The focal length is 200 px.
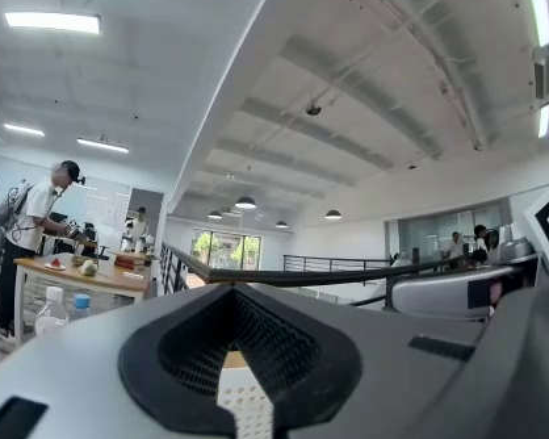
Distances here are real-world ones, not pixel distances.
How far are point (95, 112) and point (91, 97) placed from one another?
1.757 ft

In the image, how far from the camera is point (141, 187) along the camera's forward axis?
4.306 m

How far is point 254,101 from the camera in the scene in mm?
3324

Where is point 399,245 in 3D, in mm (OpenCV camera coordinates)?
(4372, 972, 6720)

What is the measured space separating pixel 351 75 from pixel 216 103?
2469 mm

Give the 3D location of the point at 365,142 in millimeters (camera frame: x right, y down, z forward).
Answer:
(2330, -1824, 4661)

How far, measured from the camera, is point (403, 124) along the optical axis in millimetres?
3651

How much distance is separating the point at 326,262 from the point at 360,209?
7.212 ft

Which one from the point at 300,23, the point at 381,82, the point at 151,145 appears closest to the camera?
the point at 300,23

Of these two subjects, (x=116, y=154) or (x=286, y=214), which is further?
(x=286, y=214)

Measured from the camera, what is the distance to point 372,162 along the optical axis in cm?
531.5

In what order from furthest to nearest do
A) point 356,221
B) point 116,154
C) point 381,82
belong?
point 356,221 > point 116,154 > point 381,82

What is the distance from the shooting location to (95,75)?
1.962 meters

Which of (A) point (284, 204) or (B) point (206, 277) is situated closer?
(B) point (206, 277)

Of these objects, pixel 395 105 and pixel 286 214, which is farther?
pixel 286 214

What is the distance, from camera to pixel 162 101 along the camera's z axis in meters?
2.940

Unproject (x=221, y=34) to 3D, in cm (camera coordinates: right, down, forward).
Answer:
(-56.6, -232.1, 180.4)

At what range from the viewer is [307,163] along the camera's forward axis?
5830 millimetres

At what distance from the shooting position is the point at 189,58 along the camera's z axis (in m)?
2.102

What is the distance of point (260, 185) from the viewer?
250.91 inches

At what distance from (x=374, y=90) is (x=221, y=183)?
4982mm

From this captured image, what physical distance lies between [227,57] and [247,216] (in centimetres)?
509.7

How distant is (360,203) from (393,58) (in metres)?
5.040
